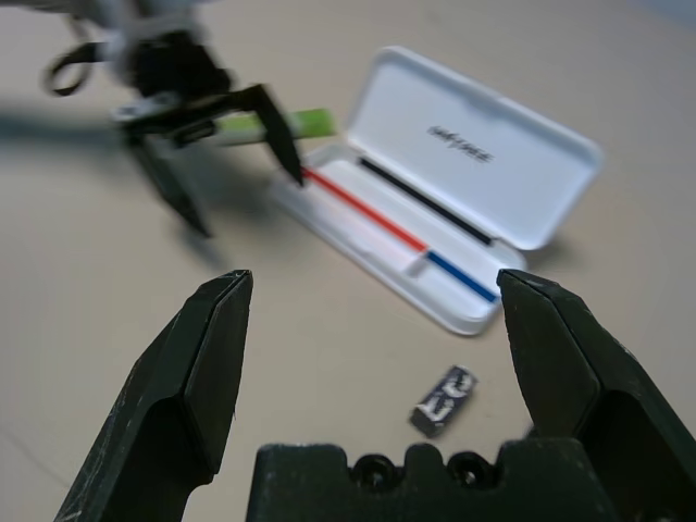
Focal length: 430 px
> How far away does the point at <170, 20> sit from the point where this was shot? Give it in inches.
10.4 inches.
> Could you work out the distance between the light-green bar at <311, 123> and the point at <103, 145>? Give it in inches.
7.0 inches.
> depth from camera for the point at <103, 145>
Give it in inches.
13.7 inches.
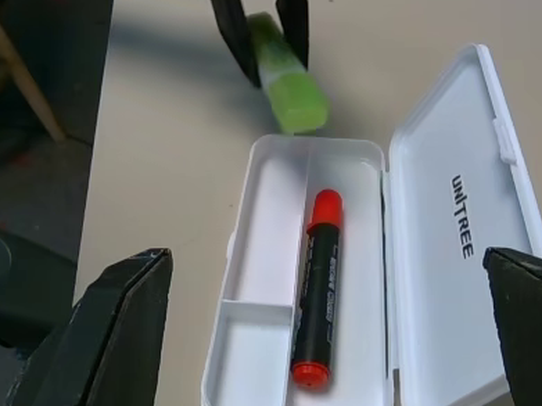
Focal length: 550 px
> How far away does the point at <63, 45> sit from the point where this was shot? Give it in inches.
78.9 inches.
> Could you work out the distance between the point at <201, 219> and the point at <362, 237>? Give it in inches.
3.7 inches.
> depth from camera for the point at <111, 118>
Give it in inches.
15.5 inches.
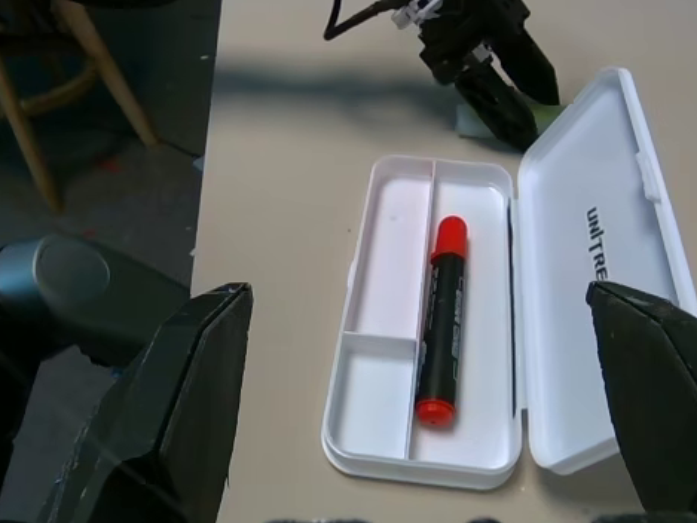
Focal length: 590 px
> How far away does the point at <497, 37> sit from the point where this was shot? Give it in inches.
14.0 inches.
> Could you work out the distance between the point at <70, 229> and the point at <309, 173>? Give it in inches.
48.6 inches.
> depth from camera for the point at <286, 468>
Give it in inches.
9.9 inches.
